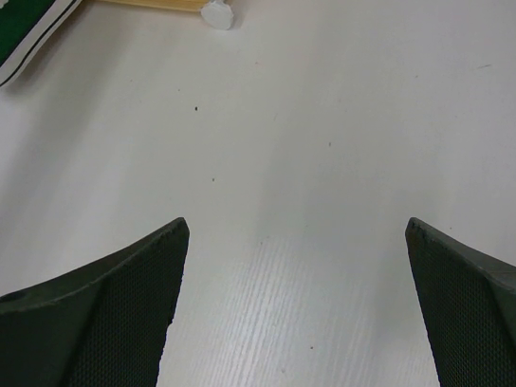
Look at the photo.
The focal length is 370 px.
gripper opening for the white round corner connector near x=218, y=13: 3.3 cm
